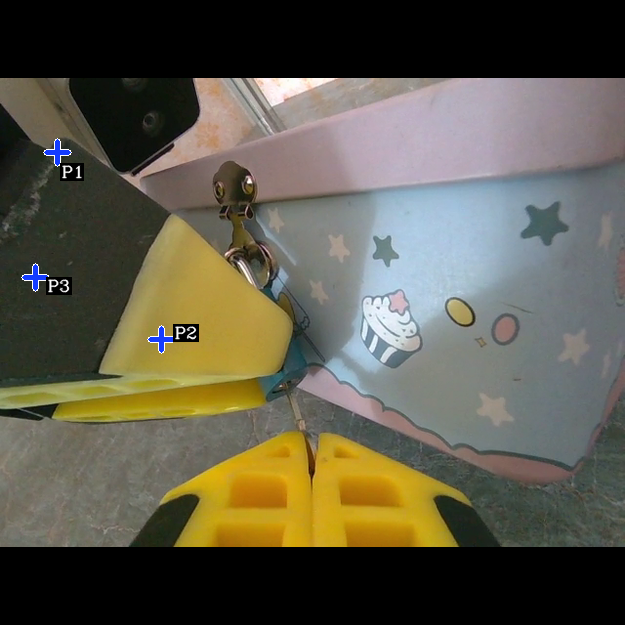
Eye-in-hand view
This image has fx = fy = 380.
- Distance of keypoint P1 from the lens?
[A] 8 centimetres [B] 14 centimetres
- [A]
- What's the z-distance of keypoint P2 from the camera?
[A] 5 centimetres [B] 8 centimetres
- [B]
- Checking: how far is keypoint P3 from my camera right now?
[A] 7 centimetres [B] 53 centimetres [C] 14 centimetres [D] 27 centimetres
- [A]
